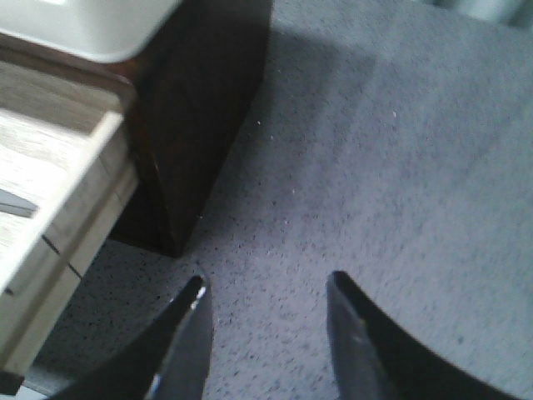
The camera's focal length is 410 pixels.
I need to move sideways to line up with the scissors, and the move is 148 mm left.
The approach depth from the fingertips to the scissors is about 126 mm.
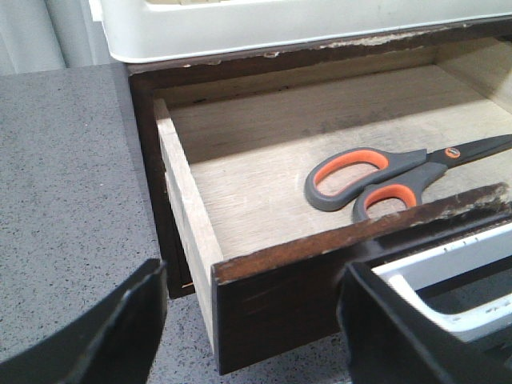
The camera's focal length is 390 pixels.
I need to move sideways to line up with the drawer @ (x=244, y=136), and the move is 6 mm left.
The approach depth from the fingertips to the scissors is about 161 mm.
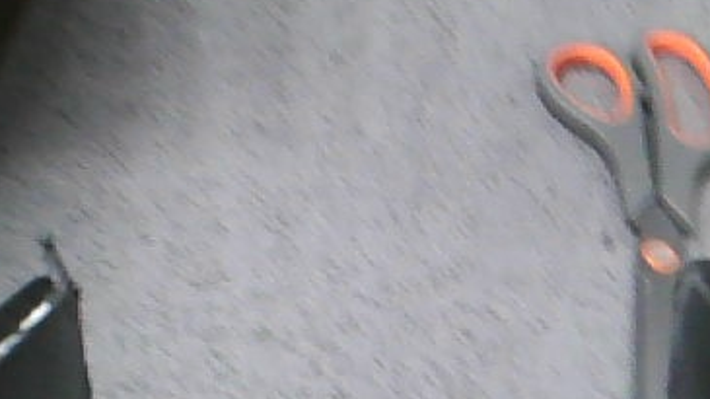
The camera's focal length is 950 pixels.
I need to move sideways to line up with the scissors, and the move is 106 mm right.
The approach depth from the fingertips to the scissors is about 221 mm.
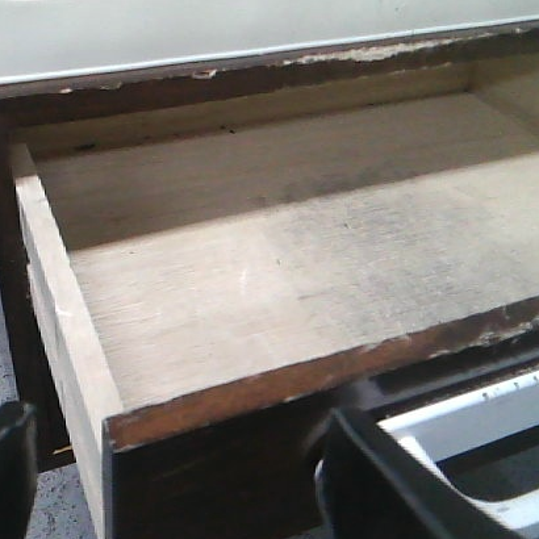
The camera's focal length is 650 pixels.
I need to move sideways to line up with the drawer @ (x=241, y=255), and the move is 29 mm right.
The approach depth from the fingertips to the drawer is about 182 mm.
